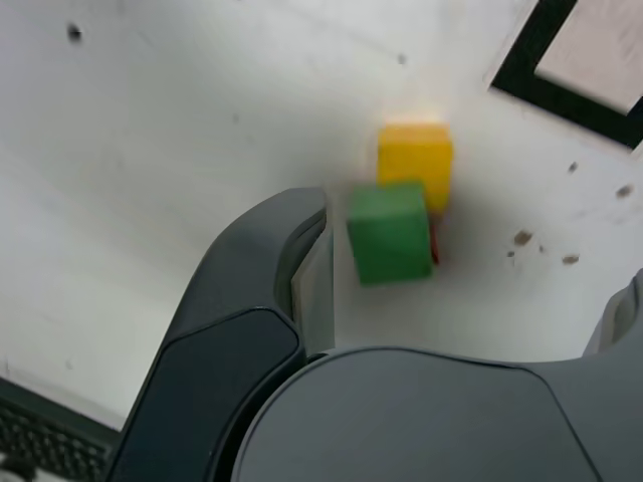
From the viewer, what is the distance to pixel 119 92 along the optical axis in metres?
0.256

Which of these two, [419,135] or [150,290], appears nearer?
[419,135]

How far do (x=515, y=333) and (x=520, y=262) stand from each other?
0.225 feet

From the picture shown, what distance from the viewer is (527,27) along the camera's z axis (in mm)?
210

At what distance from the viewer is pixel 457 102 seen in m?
0.233

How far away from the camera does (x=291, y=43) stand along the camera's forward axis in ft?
0.749

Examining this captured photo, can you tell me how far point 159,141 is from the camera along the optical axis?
0.883ft

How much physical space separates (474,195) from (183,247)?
0.221m

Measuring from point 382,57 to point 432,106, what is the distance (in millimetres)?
42

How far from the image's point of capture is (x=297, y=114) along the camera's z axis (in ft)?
0.815

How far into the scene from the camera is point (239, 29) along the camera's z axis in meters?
0.228

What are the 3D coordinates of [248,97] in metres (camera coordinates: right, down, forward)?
(-0.044, -0.091, 0.247)

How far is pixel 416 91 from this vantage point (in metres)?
0.233

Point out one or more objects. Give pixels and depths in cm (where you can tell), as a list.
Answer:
- small solid yellow cube [414, 157]: 23.0 cm
- green cube [391, 231]

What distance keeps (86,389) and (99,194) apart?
252 millimetres

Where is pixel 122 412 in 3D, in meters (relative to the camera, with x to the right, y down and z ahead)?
(-0.222, 0.193, 0.438)

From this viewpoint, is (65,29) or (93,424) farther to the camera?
(93,424)

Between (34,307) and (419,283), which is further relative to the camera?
(34,307)
